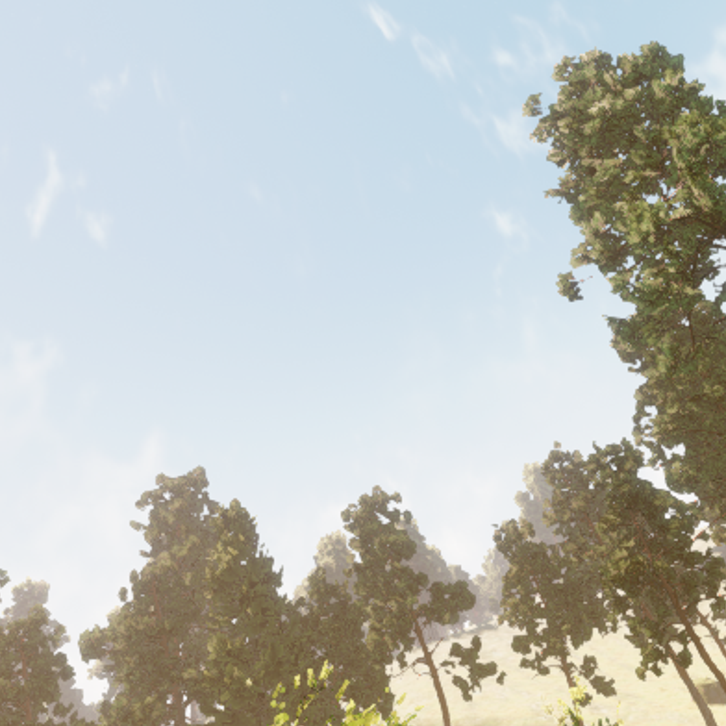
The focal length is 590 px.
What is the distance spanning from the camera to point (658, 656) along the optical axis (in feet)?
110

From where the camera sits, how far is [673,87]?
36.3m

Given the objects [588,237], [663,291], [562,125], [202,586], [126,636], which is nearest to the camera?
[663,291]

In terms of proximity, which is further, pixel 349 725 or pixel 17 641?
pixel 17 641

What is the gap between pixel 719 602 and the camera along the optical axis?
117ft

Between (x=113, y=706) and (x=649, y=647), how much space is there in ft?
124

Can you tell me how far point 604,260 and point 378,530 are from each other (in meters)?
30.2

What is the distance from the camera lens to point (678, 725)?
188 ft

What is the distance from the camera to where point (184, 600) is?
53.8m

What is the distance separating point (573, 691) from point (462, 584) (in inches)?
927

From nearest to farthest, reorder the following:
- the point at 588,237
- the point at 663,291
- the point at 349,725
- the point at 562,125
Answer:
the point at 349,725
the point at 663,291
the point at 588,237
the point at 562,125

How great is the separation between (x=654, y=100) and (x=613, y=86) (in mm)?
3054

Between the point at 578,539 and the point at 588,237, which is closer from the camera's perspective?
the point at 588,237

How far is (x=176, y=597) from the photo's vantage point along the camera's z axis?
54.5 m

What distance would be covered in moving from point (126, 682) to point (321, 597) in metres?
16.0

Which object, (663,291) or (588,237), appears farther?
(588,237)

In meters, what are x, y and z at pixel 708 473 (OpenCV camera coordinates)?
(26.02, 8.23, 40.92)

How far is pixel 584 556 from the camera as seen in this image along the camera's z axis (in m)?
46.9

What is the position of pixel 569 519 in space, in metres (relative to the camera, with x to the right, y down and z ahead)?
(20.60, 15.46, 55.34)

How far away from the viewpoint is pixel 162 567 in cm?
5544

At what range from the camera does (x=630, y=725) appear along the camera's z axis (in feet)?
194

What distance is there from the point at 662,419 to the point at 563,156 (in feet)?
71.7

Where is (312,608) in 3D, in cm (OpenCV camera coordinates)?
(-414, 2164, 5164)
